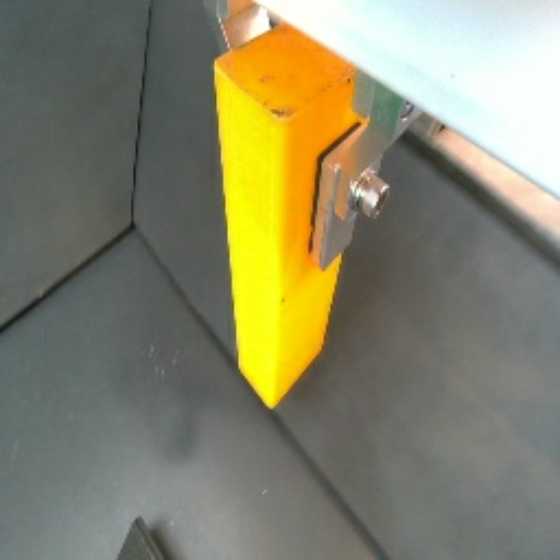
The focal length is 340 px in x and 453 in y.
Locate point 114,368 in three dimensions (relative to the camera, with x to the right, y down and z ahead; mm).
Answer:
(-150, 61, 323)

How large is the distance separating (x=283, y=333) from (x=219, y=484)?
164mm

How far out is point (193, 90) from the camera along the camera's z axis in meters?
0.343

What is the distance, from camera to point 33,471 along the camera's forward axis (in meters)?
0.282

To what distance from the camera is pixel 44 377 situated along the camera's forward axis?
315mm

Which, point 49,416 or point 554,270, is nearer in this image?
point 554,270

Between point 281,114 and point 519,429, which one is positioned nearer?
point 281,114

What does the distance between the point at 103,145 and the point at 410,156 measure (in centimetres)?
30.5

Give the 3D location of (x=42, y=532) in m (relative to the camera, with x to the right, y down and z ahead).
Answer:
(-0.180, 0.146, 0.264)

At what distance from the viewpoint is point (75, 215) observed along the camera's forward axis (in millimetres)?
353

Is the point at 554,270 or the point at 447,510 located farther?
the point at 447,510

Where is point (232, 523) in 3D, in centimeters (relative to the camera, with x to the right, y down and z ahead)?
(-3.3, 14.7, 27.6)

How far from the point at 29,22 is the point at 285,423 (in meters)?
0.361

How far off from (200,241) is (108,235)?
112mm

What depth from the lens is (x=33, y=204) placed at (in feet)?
1.087

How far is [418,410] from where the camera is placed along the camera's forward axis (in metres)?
0.253

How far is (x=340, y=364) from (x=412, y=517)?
0.100 meters

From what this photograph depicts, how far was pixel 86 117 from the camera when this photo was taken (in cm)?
34.9

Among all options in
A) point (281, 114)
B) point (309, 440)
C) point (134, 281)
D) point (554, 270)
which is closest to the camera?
point (281, 114)

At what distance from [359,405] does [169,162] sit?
0.261m

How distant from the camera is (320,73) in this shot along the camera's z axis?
115mm

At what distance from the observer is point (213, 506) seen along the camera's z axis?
28.0 centimetres

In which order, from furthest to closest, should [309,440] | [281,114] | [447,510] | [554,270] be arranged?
[309,440] → [447,510] → [554,270] → [281,114]
